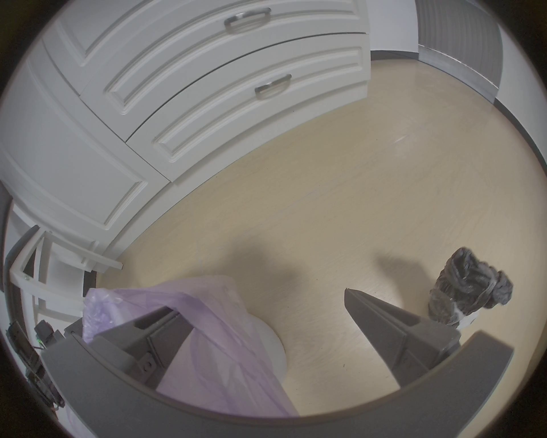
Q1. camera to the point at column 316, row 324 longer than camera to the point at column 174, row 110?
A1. no

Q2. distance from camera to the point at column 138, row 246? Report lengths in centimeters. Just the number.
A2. 46.8

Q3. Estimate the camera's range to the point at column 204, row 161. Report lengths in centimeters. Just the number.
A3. 41.2

